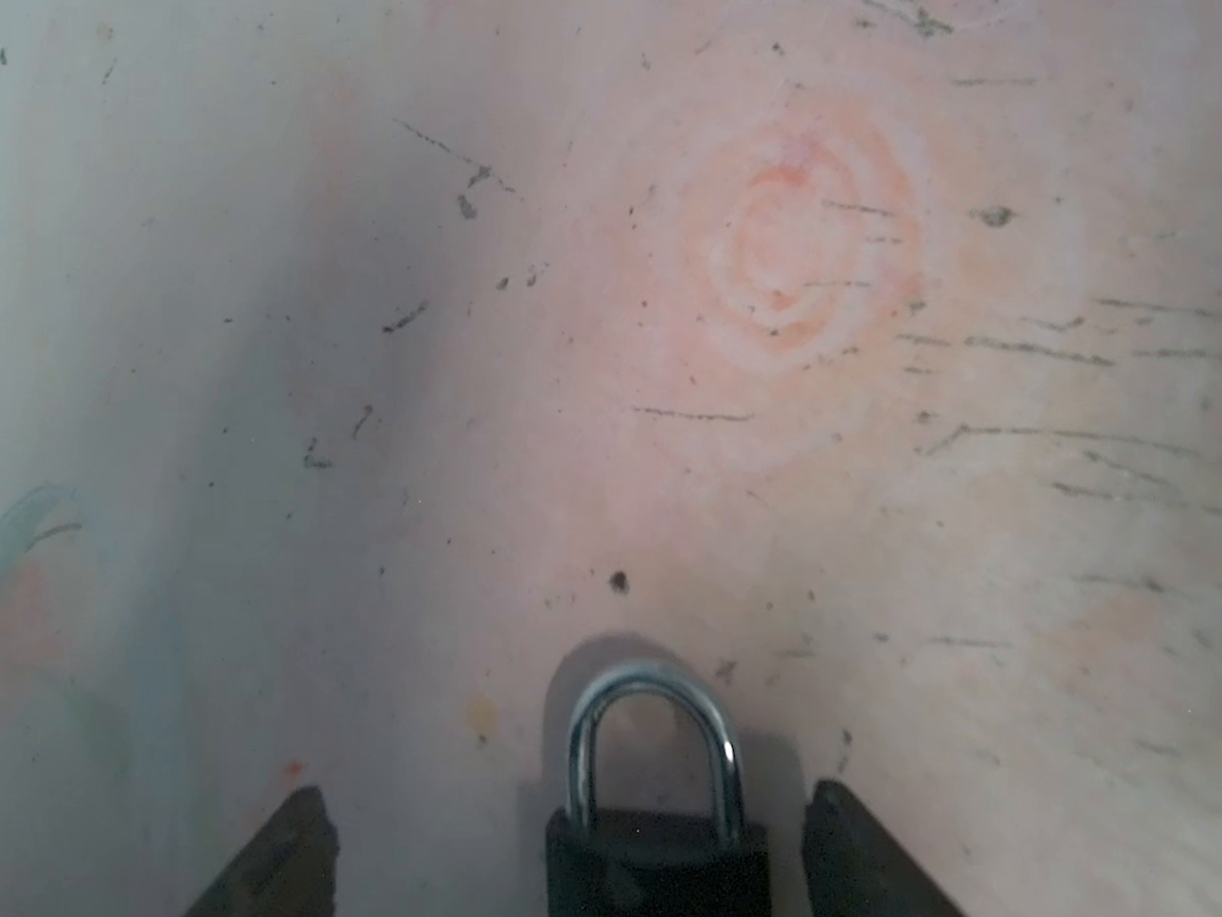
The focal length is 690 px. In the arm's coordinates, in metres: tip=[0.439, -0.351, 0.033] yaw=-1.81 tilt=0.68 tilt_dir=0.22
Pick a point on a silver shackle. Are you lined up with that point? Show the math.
Silver shackle: pixel (650, 731)
Spot straight below the gripper: (586, 783)
Offset right in the picture ~ 0.009 m
Offset up in the picture ~ 0.006 m
Picture right, in the arm's axes = (cos(yaw), sin(yaw)) = (cos(-1.81), sin(-1.81)) = (-0.237, -0.972)
Picture up, in the arm's axes = (-sin(yaw), cos(yaw)) = (0.972, -0.237)
Move = offset right * picture right + offset up * picture up = 0.009 * (-0.237, -0.972) + 0.006 * (0.972, -0.237) = (0.004, -0.010) m
Target = tip + move = (0.439, -0.351) + (0.004, -0.010) = (0.443, -0.361) m
Distance to move = sqrt(0.004**2 + (-0.010)**2) = 0.011 m
Lined up (within 0.02 m)? 0.011 < 0.02, so yes
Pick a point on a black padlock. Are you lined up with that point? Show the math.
Black padlock: pixel (655, 890)
Spot straight below the gripper: (586, 783)
Offset right in the picture ~ 0.013 m
Offset up in the picture ~ -0.009 m
Picture right, in the arm's axes = (cos(yaw), sin(yaw)) = (cos(-1.81), sin(-1.81)) = (-0.237, -0.972)
Picture up, in the arm's axes = (-sin(yaw), cos(yaw)) = (0.972, -0.237)
Move = offset right * picture right + offset up * picture up = 0.013 * (-0.237, -0.972) + (-0.009) * (0.972, -0.237) = (-0.012, -0.011) m
Target = tip + move = (0.439, -0.351) + (-0.012, -0.011) = (0.427, -0.362) m
Distance to move = sqrt((-0.012)**2 + (-0.011)**2) = 0.016 m
Lined up (within 0.02 m)? 0.016 < 0.02, so yes
